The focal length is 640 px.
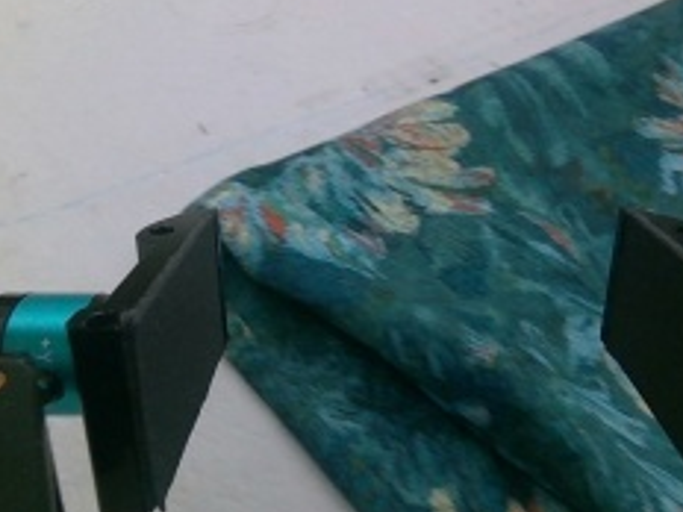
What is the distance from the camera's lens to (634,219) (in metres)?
0.108

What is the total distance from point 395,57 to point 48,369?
0.216 m

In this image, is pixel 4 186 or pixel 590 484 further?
pixel 4 186

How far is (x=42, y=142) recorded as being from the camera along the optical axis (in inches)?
8.19

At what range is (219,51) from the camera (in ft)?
0.825

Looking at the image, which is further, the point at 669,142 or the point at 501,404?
the point at 669,142

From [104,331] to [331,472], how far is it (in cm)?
9.0

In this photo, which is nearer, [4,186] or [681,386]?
[681,386]

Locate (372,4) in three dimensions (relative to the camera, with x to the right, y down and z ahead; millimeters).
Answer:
(14, -115, 289)

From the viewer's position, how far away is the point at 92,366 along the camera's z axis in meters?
0.074

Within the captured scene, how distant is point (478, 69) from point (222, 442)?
18.8cm

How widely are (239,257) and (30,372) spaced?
10.0 centimetres

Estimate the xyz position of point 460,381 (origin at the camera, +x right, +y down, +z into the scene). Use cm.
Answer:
(2.9, 3.0, 15.3)

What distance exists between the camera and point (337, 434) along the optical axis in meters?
0.152

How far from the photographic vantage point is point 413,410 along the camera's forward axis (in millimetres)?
158

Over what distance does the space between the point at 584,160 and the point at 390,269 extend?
0.097 m

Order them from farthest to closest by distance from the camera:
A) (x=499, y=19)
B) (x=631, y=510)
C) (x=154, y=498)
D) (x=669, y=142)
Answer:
1. (x=499, y=19)
2. (x=669, y=142)
3. (x=631, y=510)
4. (x=154, y=498)

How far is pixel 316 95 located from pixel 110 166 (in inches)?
3.15

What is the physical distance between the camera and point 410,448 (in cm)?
15.3

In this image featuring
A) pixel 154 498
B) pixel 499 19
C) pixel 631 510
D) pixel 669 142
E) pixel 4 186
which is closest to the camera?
pixel 154 498

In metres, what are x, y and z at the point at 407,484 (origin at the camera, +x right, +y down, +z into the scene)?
(0.015, 0.053, 0.148)

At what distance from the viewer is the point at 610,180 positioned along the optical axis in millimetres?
225

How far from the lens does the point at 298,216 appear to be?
0.181 meters
